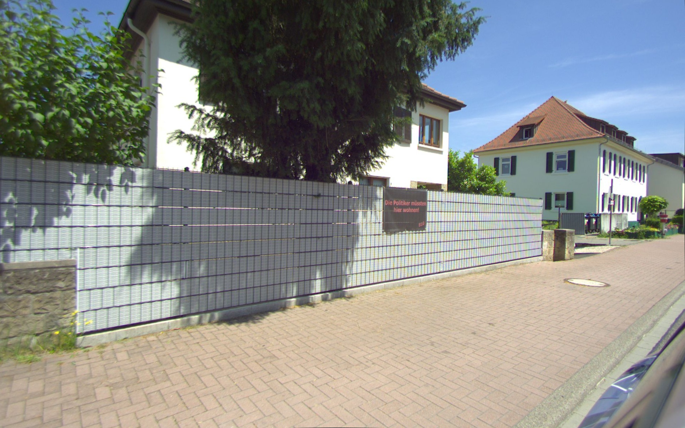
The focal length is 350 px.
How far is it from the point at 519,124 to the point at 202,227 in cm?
3798

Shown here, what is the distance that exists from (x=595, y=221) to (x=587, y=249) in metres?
12.9

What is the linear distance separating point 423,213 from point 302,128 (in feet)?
10.3

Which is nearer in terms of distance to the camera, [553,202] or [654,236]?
[654,236]

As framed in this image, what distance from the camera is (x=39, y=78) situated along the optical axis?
2928 mm

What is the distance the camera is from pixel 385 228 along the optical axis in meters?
6.19

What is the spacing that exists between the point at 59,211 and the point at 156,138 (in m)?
5.67

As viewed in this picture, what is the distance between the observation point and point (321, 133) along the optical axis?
18.7 feet

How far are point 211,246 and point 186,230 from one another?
35 centimetres

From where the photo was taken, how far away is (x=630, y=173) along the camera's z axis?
117 ft

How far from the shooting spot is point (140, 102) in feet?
13.2

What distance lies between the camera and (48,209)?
3.30 m

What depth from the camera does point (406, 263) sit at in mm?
6555

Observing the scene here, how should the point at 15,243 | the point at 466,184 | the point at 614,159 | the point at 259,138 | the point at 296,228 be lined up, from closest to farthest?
the point at 15,243 → the point at 259,138 → the point at 296,228 → the point at 466,184 → the point at 614,159

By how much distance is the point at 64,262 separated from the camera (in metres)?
3.36

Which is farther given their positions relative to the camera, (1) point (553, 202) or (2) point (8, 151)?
(1) point (553, 202)

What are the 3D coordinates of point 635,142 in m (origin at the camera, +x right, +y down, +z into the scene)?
(33.32, -7.22, 39.65)

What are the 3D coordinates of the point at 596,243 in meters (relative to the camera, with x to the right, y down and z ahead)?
(12.18, 1.54, 16.68)

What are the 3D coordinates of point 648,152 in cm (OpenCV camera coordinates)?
(3852, -689, 4388)

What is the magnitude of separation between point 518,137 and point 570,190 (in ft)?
23.8

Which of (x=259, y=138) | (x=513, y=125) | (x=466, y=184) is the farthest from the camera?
(x=513, y=125)

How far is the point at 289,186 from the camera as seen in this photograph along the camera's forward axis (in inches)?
194

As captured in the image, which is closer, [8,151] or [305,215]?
[8,151]
